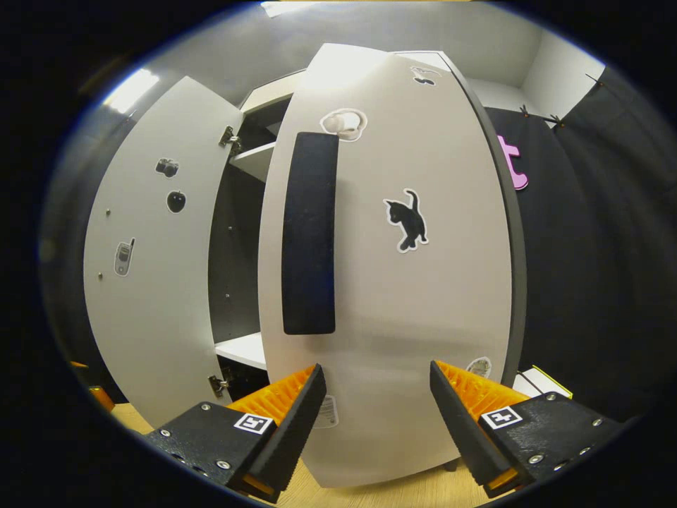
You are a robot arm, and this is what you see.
Give me the range from the camera to the surface at (541, 269). (in metres) Use a full sentence.
The surface at (541, 269) lies at roughly 0.499 m from the camera.
Of the surface at (247, 155) and the surface at (349, 161), which is a longer way from the camera? Use a full sentence.
Between the surface at (349, 161) and the surface at (247, 155), the one that lies farther from the camera is the surface at (247, 155).
In this image, is the surface at (250, 310) over 0.9 m away from the camera? (yes/no)
no
how far away is the surface at (265, 375) from the camera in this shot
(in metres) Use a full sentence.
Measured from the camera, the surface at (265, 375) is 0.501 m away.
Give me the depth of the surface at (489, 142). (in metres) Tell me briefly.
The depth of the surface at (489, 142) is 0.204 m.
Give me the depth of the surface at (439, 304). (in metres) Use a full sentence.
Measured from the camera, the surface at (439, 304) is 0.187 m away.
Tell me the distance between the surface at (489, 142) and the surface at (247, 155). (in metres) Use a full sentence.
The distance of the surface at (489, 142) from the surface at (247, 155) is about 0.454 m.
